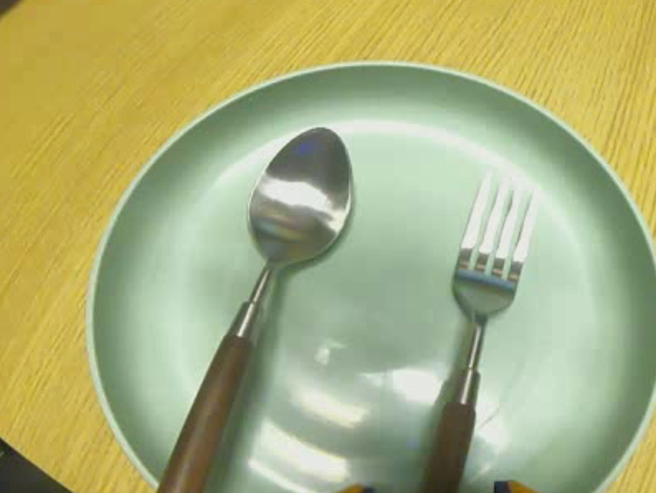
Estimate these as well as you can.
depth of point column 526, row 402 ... 17.9cm.
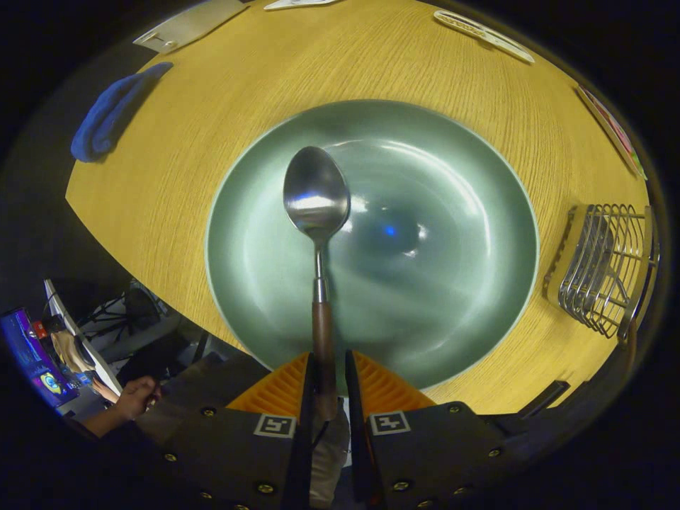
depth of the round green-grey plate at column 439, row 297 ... 14.8cm.
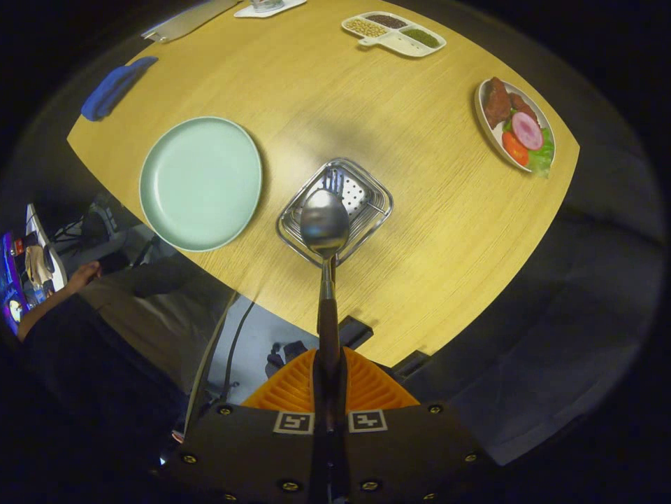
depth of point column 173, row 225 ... 29.4cm.
